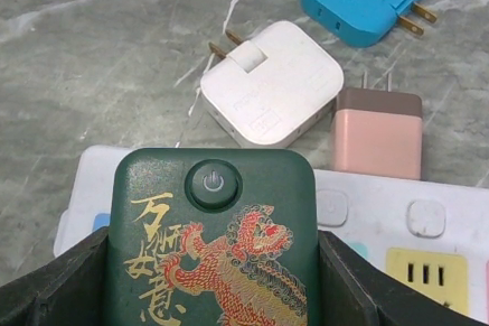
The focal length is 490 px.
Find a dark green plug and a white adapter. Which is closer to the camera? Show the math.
Dark green plug: at (210, 277), depth ≈ 12.3 cm
White adapter: at (270, 87), depth ≈ 24.7 cm
Compare the depths: 12.3 < 24.7
Closer to the camera: dark green plug
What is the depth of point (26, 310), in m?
0.085
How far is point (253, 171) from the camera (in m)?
0.131
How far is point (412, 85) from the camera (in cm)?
26.5
